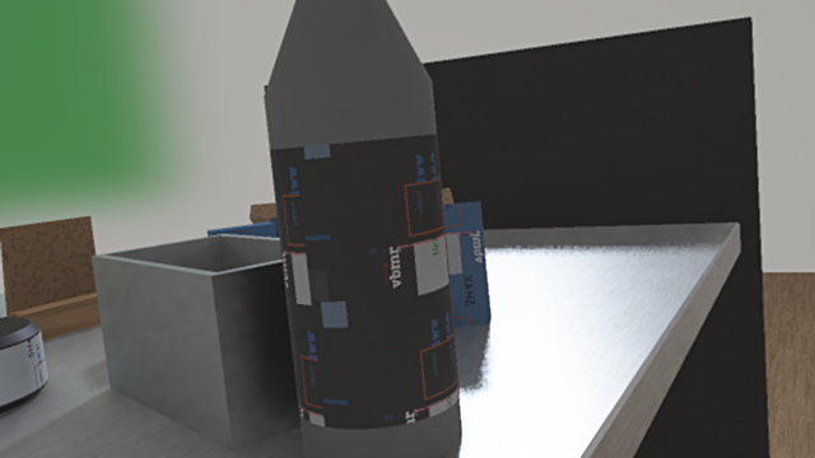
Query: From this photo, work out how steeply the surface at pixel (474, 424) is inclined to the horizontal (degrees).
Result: 0
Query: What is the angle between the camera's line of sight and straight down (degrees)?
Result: 83
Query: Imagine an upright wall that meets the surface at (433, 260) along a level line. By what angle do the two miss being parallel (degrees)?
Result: 0
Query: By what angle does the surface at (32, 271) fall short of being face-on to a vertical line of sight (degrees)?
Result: 90
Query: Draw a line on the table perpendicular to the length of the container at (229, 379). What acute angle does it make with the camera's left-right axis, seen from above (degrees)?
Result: 40
